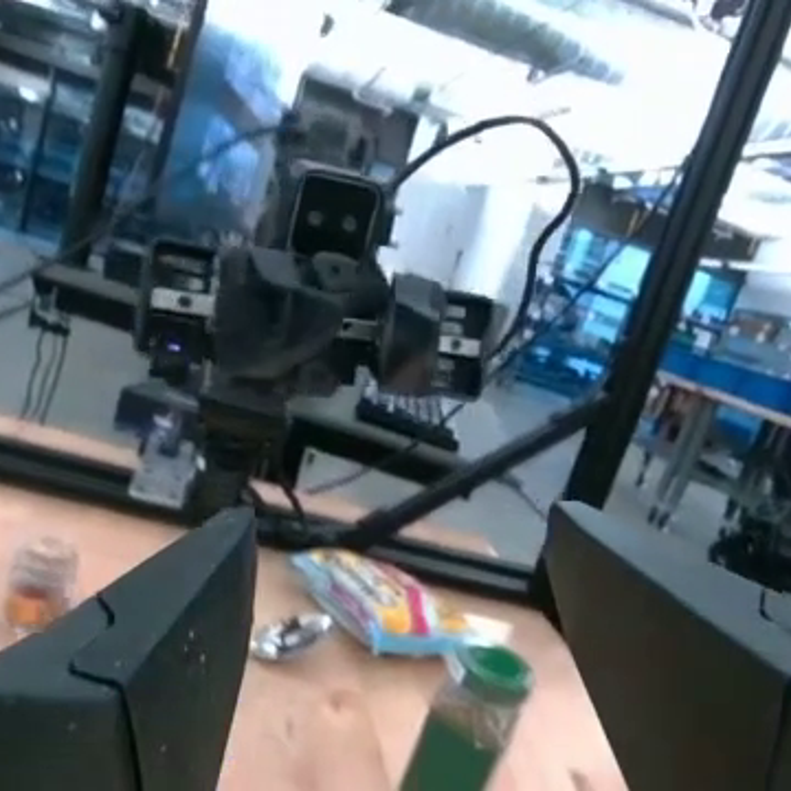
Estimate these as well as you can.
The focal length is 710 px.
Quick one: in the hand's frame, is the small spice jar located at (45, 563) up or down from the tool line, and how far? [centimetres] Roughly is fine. 19 cm down
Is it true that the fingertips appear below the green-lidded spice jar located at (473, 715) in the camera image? No
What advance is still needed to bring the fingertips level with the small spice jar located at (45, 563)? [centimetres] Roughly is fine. 29 cm
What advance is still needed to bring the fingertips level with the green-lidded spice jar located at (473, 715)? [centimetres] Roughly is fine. 20 cm
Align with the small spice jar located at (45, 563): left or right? Left
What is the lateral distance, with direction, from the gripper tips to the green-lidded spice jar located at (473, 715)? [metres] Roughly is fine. 0.06 m to the right
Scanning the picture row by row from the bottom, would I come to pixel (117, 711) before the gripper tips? Yes
